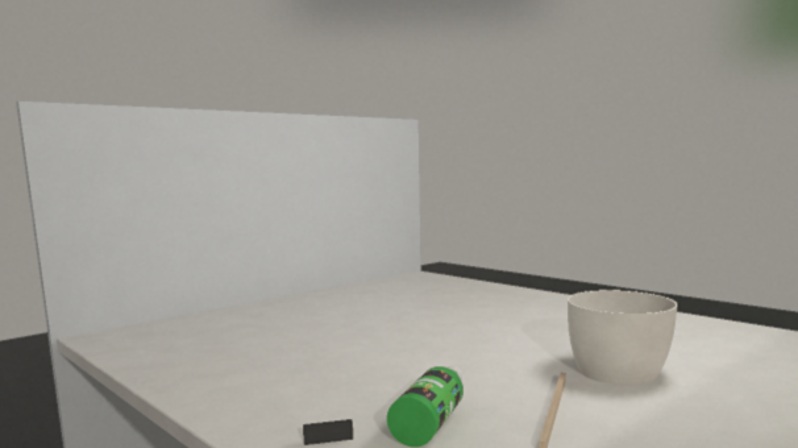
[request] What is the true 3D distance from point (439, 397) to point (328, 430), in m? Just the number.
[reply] 0.149
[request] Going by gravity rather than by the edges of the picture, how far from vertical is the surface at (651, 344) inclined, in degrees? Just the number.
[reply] 7
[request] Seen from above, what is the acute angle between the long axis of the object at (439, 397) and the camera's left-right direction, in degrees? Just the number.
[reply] 68
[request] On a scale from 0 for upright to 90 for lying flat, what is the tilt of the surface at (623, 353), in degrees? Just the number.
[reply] 10
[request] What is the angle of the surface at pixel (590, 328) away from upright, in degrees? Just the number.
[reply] 3
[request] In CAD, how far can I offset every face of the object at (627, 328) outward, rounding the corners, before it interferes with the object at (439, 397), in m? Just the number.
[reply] 0.208
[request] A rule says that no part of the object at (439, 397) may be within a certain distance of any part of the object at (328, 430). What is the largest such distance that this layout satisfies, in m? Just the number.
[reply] 0.046
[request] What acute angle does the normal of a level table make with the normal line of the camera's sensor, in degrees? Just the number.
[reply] 84
